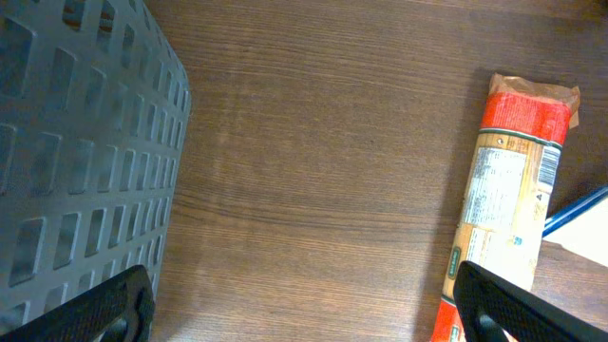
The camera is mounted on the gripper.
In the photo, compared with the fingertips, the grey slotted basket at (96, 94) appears higher.
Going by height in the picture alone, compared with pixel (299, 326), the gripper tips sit higher.
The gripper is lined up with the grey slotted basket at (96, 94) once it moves 4.8 in left and 1.4 in up.
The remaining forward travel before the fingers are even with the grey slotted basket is 4.3 in.
